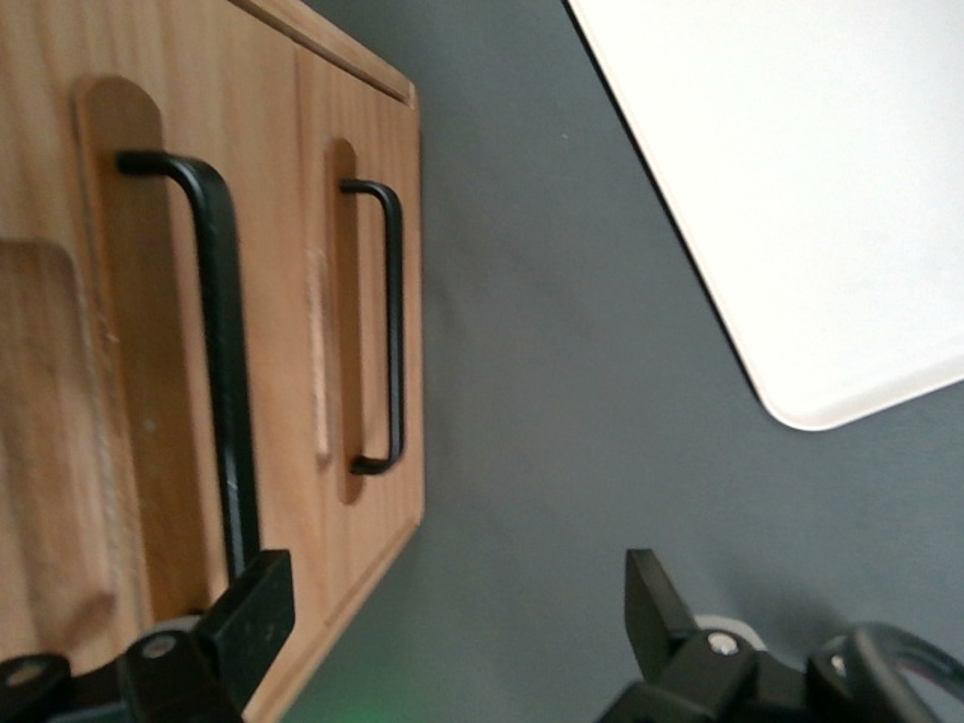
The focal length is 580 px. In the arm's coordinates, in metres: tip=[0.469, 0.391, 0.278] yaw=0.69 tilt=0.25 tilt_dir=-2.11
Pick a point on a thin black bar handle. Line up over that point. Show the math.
Thin black bar handle: pixel (363, 466)
Going straight down, the gripper lands at: (570, 350)
Error right in the picture ≈ -0.107 m
Error up in the picture ≈ -0.046 m
Picture right, in the arm's axes = (cos(yaw), sin(yaw)) = (cos(0.69), sin(0.69)) = (0.771, 0.637)
Picture up, in the arm's axes = (-sin(yaw), cos(yaw)) = (-0.637, 0.771)
Move = error right × picture right + error up × picture up = -0.107 × (0.771, 0.637) + (-0.046) × (-0.637, 0.771) = (-0.053, -0.104) m
Target = tip + move = (0.469, 0.391) + (-0.053, -0.104) = (0.416, 0.287) m
Length of the move = √((-0.053)² + (-0.104)²) = 0.117 m
Lined up already (within 0.02 m)? 0.117 ≥ 0.02, so no
